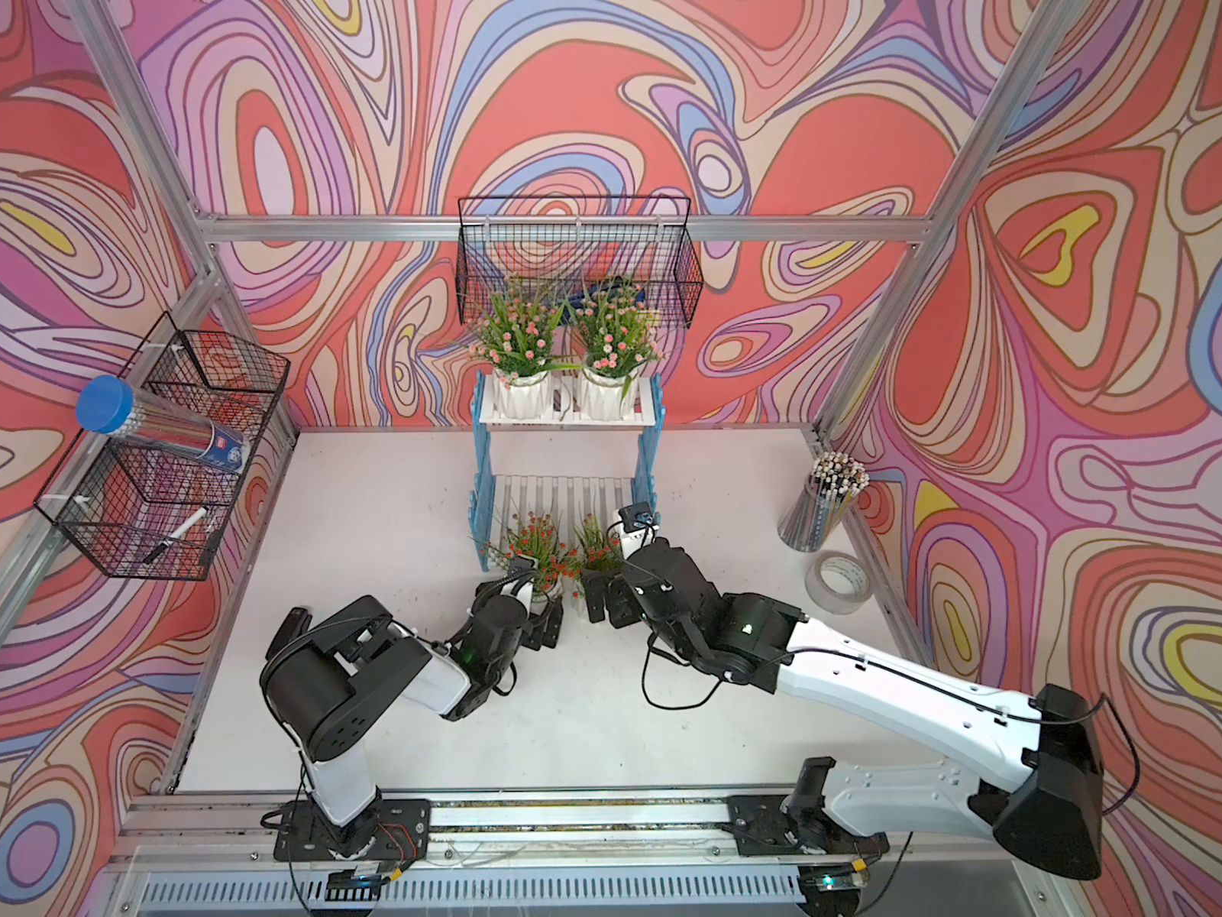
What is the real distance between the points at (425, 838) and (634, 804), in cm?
28.6
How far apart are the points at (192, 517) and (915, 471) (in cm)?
115.0
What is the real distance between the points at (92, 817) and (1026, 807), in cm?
97.9
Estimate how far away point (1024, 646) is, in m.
0.761
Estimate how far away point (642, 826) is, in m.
0.765
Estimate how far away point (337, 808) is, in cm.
60.2
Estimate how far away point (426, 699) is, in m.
0.614
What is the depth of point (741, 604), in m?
0.562
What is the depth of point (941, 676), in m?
0.463
